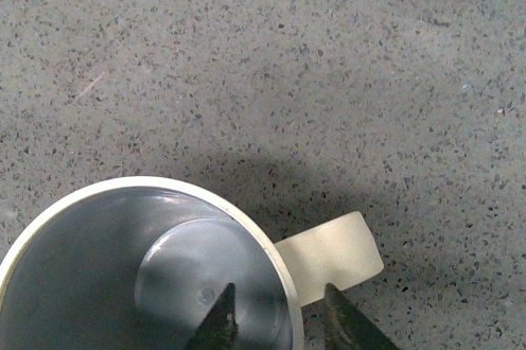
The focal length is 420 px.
Please say whether the cup lies to the right of the robot's hand. (Y/N)
Answer: N
I need the approach-axis distance from the fingertips to the cup. Reply in plain English.
Answer: To be level with the cup, the gripper must still advance 2 centimeters.
